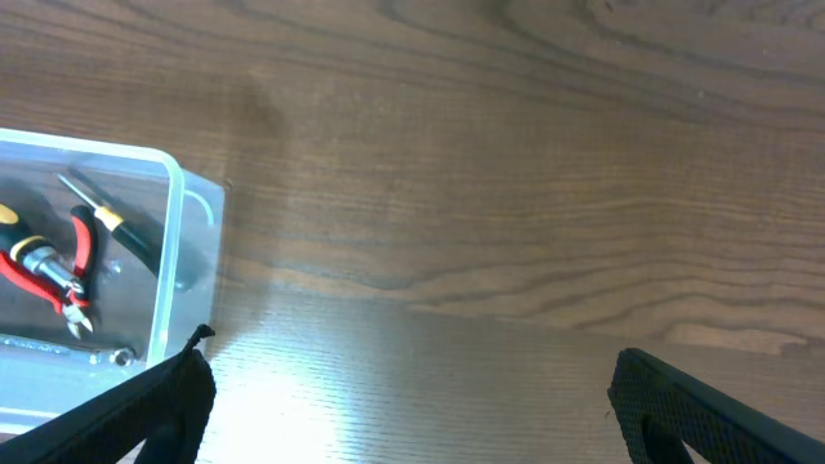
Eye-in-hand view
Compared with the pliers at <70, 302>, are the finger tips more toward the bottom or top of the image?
bottom
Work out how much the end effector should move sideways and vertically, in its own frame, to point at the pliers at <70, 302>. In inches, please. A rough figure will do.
11 inches to the left, then 5 inches down
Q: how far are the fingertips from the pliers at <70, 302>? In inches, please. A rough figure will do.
14 inches
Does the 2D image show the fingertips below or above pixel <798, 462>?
above
